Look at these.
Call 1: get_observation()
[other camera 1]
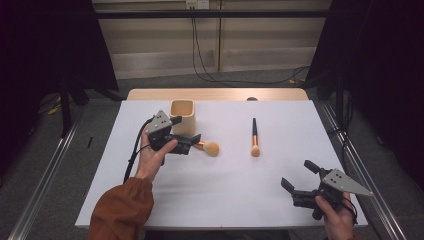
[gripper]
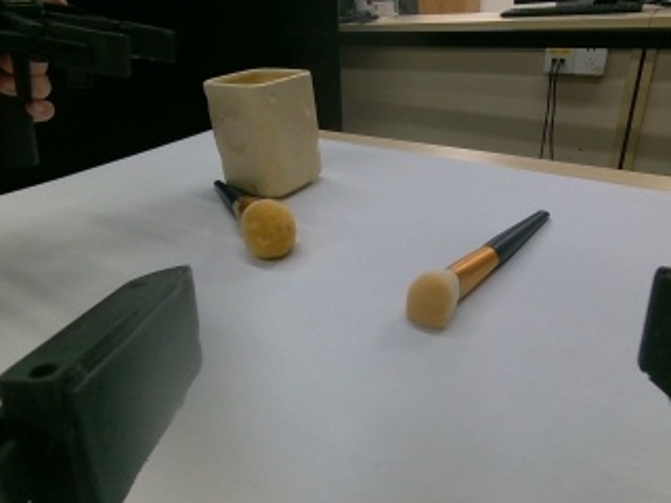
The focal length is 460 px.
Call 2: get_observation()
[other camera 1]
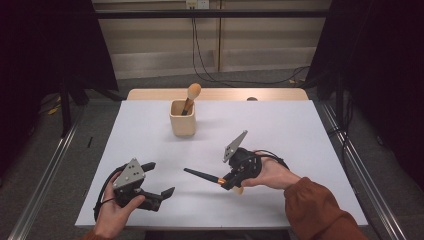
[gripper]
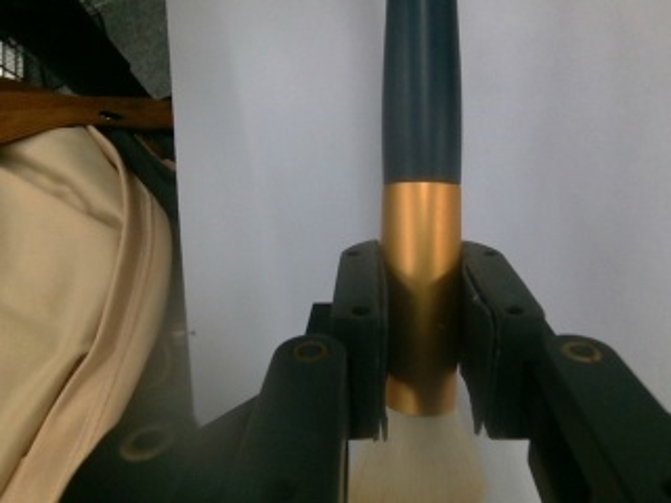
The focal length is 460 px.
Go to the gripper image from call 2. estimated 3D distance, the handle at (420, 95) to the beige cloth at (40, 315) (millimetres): 222
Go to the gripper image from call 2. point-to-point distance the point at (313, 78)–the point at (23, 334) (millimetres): 176
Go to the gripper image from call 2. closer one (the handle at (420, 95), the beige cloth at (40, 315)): handle
